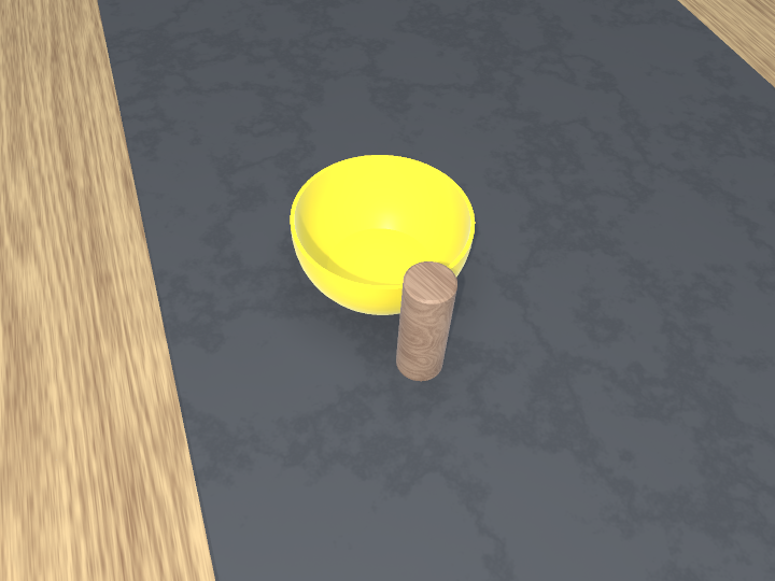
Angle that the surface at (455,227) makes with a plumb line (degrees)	17
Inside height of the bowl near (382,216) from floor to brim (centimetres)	5.3
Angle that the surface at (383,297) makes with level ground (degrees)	87
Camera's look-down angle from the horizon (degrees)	52
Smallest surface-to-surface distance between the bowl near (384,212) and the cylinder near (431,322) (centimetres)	0.4
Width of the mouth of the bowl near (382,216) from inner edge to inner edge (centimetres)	11.8
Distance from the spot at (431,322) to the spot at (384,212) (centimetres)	15.2
